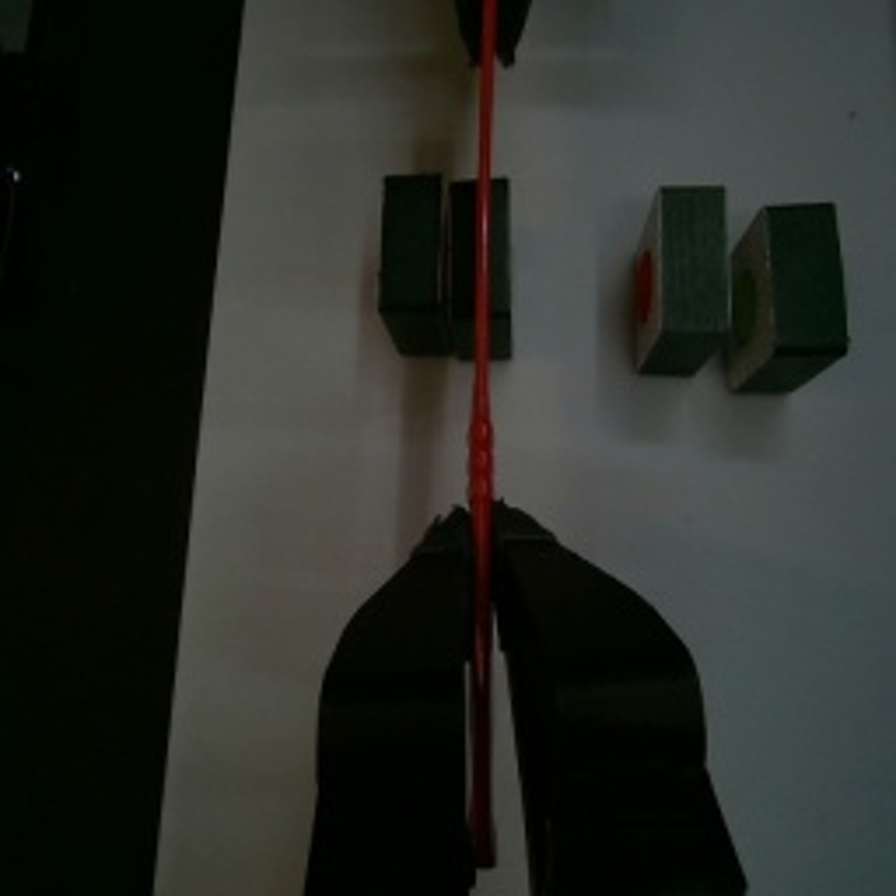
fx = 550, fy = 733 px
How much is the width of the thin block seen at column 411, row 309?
16 millimeters
